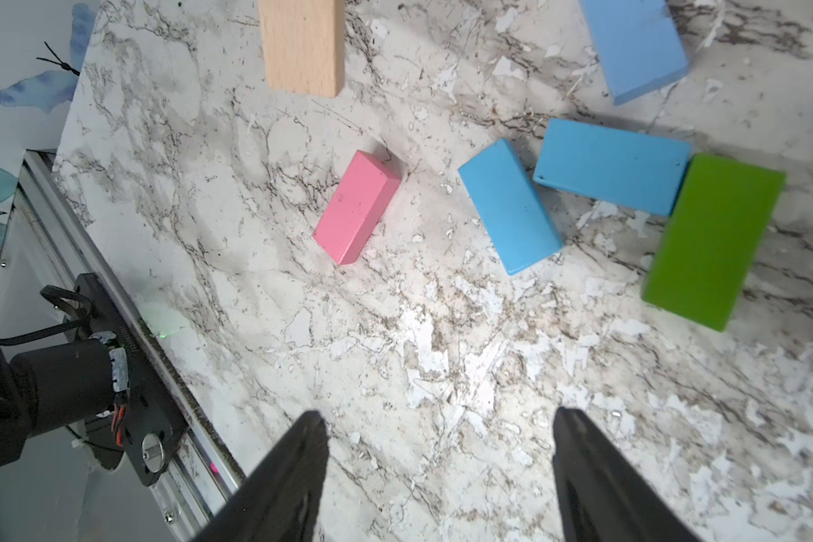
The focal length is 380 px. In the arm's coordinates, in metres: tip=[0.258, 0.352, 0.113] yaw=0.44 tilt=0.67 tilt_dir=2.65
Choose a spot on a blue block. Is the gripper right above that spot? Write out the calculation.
Blue block: at (509, 208)
Going straight down, the gripper lands at: (523, 340)
Gap right in the picture ≈ -0.003 m
Gap up in the picture ≈ 0.062 m
Picture right, in the arm's axes = (cos(yaw), sin(yaw)) = (cos(0.44), sin(0.44)) = (0.905, 0.426)
Picture up, in the arm's axes = (-sin(yaw), cos(yaw)) = (-0.426, 0.905)
Move = gap right × picture right + gap up × picture up = -0.003 × (0.905, 0.426) + 0.062 × (-0.426, 0.905) = (-0.029, 0.055) m
Target = tip + move = (0.258, 0.352) + (-0.029, 0.055) = (0.229, 0.407) m
Distance to move = √((-0.029)² + 0.055²) = 0.062 m
Lined up (within 0.02 m)? 0.062 ≥ 0.02, so no
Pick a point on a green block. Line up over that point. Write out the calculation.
Green block: at (712, 239)
Going straight down, the gripper lands at: (523, 340)
Gap right in the picture ≈ 0.077 m
Gap up in the picture ≈ 0.048 m
Picture right, in the arm's axes = (cos(yaw), sin(yaw)) = (cos(0.44), sin(0.44)) = (0.905, 0.426)
Picture up, in the arm's axes = (-sin(yaw), cos(yaw)) = (-0.426, 0.905)
Move = gap right × picture right + gap up × picture up = 0.077 × (0.905, 0.426) + 0.048 × (-0.426, 0.905) = (0.049, 0.076) m
Target = tip + move = (0.258, 0.352) + (0.049, 0.076) = (0.307, 0.428) m
Distance to move = √(0.049² + 0.076²) = 0.090 m
Lined up already (within 0.02 m)? 0.090 ≥ 0.02, so no
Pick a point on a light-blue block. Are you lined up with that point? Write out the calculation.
Light-blue block: at (628, 18)
Going straight down, the gripper lands at: (523, 340)
Gap right in the picture ≈ 0.050 m
Gap up in the picture ≈ 0.137 m
Picture right, in the arm's axes = (cos(yaw), sin(yaw)) = (cos(0.44), sin(0.44)) = (0.905, 0.426)
Picture up, in the arm's axes = (-sin(yaw), cos(yaw)) = (-0.426, 0.905)
Move = gap right × picture right + gap up × picture up = 0.050 × (0.905, 0.426) + 0.137 × (-0.426, 0.905) = (-0.013, 0.145) m
Target = tip + move = (0.258, 0.352) + (-0.013, 0.145) = (0.245, 0.497) m
Distance to move = √((-0.013)² + 0.145²) = 0.146 m
Lined up (within 0.02 m)? 0.146 ≥ 0.02, so no
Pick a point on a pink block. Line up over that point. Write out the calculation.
Pink block: at (358, 208)
Going straight down, the gripper lands at: (523, 340)
Gap right in the picture ≈ -0.093 m
Gap up in the picture ≈ 0.065 m
Picture right, in the arm's axes = (cos(yaw), sin(yaw)) = (cos(0.44), sin(0.44)) = (0.905, 0.426)
Picture up, in the arm's axes = (-sin(yaw), cos(yaw)) = (-0.426, 0.905)
Move = gap right × picture right + gap up × picture up = -0.093 × (0.905, 0.426) + 0.065 × (-0.426, 0.905) = (-0.112, 0.019) m
Target = tip + move = (0.258, 0.352) + (-0.112, 0.019) = (0.146, 0.371) m
Distance to move = √((-0.112)² + 0.019²) = 0.114 m
Lined up already (within 0.02 m)? 0.114 ≥ 0.02, so no
